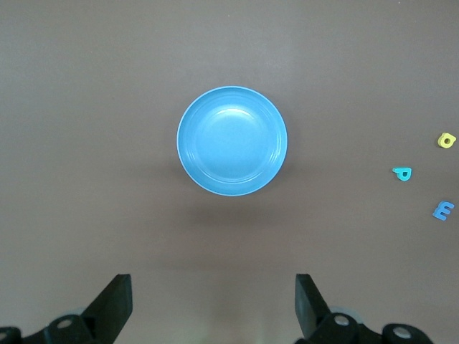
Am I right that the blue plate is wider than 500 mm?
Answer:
No.
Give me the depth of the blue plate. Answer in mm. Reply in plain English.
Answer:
Maybe 514 mm.
